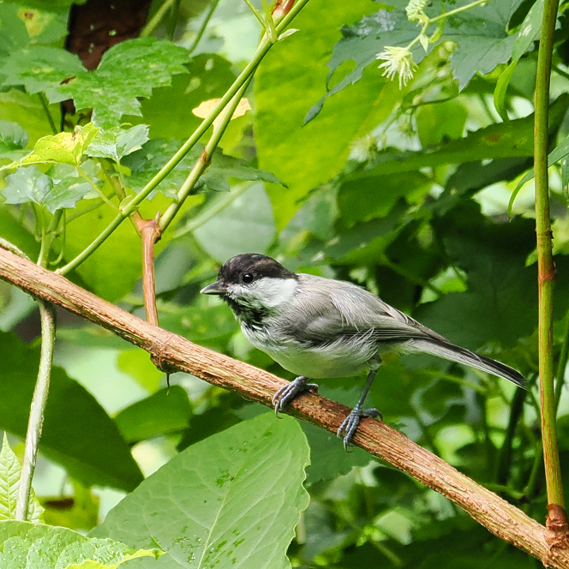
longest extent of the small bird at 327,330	12.8 cm
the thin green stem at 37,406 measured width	0.4 cm
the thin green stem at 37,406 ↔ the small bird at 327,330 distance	13.1 cm
